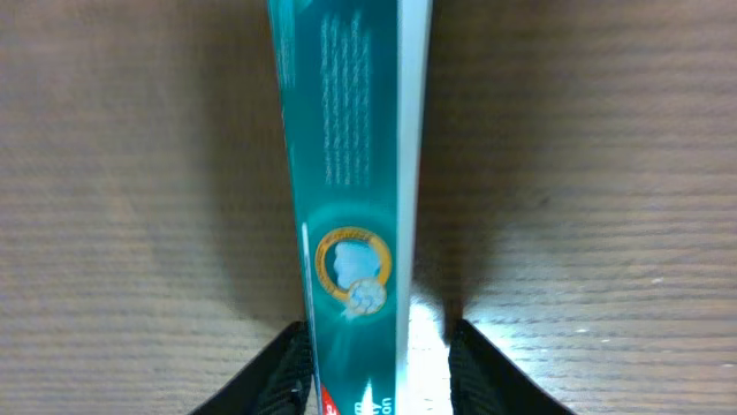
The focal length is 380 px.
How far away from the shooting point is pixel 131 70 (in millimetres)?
78

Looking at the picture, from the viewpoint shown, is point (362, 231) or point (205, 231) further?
point (205, 231)

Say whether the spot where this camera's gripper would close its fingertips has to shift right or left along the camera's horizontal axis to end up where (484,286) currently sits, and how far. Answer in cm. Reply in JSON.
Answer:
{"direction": "right", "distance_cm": 2.9}

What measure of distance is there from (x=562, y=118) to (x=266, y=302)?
0.081 meters

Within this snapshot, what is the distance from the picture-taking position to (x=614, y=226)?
3.37 inches

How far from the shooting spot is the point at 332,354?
76 mm

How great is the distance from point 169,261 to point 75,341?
1.61 inches

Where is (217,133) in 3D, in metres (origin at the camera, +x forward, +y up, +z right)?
(0.081, 0.016, -0.034)

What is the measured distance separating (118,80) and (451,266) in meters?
0.085

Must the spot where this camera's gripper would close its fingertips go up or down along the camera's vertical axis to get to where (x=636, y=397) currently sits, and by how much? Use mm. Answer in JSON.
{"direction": "down", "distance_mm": 18}

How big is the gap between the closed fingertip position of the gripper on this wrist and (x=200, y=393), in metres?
0.053

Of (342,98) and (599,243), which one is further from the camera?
(599,243)

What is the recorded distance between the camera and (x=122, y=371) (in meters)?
0.105

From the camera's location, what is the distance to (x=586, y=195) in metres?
0.083

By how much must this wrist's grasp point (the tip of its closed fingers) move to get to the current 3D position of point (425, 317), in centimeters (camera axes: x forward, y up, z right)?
(0.0, 0.6, 1.5)

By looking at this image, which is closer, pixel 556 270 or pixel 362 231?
pixel 362 231

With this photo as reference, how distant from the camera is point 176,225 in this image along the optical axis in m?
0.089

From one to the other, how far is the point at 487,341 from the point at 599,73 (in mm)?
59

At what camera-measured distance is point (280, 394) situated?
6.9 centimetres

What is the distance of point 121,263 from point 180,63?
0.052m

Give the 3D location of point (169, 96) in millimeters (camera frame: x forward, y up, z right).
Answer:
(79, 24, -43)

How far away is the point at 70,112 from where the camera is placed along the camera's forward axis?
0.081 metres

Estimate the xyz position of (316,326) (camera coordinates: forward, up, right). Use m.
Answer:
(0.075, -0.024, -0.011)

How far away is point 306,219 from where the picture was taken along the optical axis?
0.068 metres
